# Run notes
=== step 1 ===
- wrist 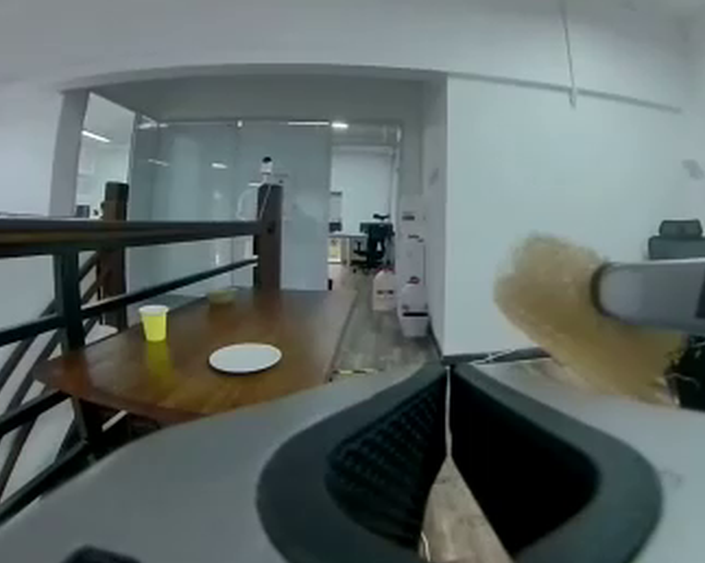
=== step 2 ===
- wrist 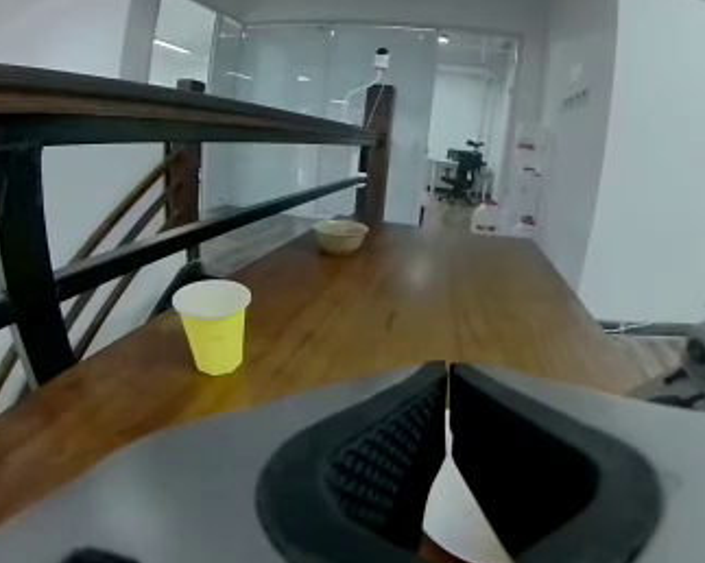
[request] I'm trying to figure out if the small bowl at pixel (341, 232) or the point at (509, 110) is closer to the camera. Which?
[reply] The small bowl at pixel (341, 232).
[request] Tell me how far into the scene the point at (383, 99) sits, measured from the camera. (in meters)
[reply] ~1.55 m.
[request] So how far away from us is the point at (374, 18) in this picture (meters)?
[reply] ~2.80 m.
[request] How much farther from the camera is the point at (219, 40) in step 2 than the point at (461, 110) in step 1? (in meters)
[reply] 1.24 m.
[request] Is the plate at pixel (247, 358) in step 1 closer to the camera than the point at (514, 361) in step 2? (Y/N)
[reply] N.
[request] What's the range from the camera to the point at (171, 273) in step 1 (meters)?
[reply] ~4.55 m.
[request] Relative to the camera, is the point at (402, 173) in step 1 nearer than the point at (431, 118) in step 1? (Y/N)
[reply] N.
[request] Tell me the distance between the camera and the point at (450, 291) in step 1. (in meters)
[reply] ~2.26 m.
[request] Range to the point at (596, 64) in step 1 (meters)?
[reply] ~1.76 m.
